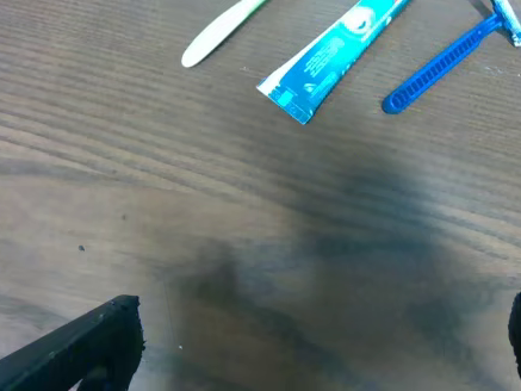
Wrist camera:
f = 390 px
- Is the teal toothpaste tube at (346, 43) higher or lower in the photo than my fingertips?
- higher
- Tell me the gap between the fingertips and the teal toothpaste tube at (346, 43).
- about 16.3 cm
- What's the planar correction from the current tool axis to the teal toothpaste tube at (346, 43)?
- right by 1.6 cm, up by 4.4 cm
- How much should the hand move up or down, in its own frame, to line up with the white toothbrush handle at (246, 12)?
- up by 5.9 cm
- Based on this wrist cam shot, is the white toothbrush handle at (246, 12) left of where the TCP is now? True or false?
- true
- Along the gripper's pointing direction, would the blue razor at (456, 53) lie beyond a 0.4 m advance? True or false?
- false
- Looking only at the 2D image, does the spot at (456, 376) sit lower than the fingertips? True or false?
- true
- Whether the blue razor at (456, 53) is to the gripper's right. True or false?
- true
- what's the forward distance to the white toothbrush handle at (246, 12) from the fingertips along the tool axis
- about 18.0 cm
